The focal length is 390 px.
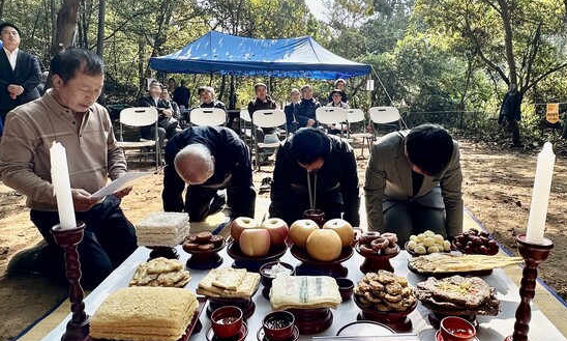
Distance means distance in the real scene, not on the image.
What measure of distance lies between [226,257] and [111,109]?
995 cm

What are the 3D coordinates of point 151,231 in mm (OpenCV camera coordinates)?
(-578, 268, 1699)

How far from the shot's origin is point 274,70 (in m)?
8.32

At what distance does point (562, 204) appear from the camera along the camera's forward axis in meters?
4.64

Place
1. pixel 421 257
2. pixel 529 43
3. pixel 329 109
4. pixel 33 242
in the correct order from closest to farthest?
pixel 421 257
pixel 33 242
pixel 329 109
pixel 529 43

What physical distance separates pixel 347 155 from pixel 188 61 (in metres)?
6.20

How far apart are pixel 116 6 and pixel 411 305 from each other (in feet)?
55.2

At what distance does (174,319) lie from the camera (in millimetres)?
1022

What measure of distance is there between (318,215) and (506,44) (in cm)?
968

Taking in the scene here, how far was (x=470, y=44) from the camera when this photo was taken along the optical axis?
11673 millimetres

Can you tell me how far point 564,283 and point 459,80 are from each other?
13393 millimetres

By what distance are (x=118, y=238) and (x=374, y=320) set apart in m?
1.89

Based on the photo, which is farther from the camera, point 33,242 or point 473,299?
point 33,242

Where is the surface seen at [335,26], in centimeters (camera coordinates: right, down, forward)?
(265, -729, 1989)

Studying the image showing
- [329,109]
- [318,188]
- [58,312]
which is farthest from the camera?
[329,109]

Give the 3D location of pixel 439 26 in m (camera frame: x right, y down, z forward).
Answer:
(4.47, -4.13, 11.30)

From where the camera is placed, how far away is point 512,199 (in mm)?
4895

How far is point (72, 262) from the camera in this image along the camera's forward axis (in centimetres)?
115

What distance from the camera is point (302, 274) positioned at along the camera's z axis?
1477 millimetres

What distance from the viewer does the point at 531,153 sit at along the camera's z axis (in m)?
8.75

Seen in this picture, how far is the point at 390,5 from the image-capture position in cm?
2247

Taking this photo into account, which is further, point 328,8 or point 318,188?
point 328,8

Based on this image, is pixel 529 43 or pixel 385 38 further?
pixel 385 38
